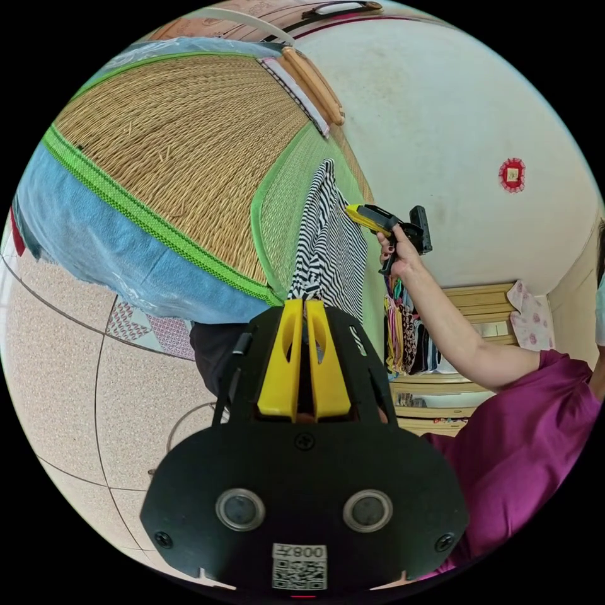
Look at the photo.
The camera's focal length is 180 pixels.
real distance the point at x=227, y=175 to the point at x=447, y=269 = 2.921 m
the point at x=436, y=389/the point at x=188, y=355 farther from lens = the point at x=436, y=389
viewer distance to the point at x=390, y=195 = 1.366 m
depth to the point at x=447, y=269 = 2.069 m
camera depth of the point at x=227, y=175 = 0.214 m
the point at x=200, y=423 range from camera = 0.817 m
